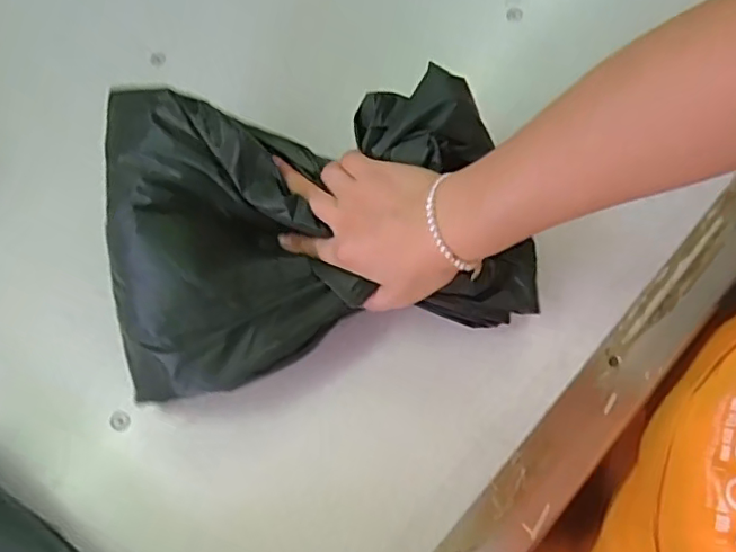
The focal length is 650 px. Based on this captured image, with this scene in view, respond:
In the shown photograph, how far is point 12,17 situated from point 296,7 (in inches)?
21.27

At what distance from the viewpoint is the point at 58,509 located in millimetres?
464

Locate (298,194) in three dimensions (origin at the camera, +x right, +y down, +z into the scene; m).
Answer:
(-0.049, -0.057, 0.448)

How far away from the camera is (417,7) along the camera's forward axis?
1.08 m

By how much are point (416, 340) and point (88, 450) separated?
0.26 m

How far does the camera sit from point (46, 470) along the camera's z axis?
475 mm

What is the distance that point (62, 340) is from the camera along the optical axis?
509mm

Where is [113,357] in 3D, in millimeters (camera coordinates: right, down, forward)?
(-200, 64, 506)

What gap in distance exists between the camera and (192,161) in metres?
0.44

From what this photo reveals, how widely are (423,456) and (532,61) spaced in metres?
1.11

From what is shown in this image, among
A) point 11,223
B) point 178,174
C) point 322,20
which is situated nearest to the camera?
point 178,174

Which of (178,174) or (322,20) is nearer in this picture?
(178,174)

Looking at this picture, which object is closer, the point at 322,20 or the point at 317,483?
the point at 317,483

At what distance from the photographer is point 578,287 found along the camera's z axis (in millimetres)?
511

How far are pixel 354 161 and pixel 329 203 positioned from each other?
0.03m

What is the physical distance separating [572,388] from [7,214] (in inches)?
19.11

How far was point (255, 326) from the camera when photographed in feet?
1.43

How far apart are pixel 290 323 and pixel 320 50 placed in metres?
0.78

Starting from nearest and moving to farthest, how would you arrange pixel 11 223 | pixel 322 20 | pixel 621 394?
pixel 621 394
pixel 11 223
pixel 322 20

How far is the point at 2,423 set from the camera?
48.5cm

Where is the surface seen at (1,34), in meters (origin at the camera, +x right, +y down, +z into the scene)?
(-0.346, -0.228, 0.606)

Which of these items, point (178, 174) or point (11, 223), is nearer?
point (178, 174)

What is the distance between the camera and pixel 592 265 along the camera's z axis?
1.706ft
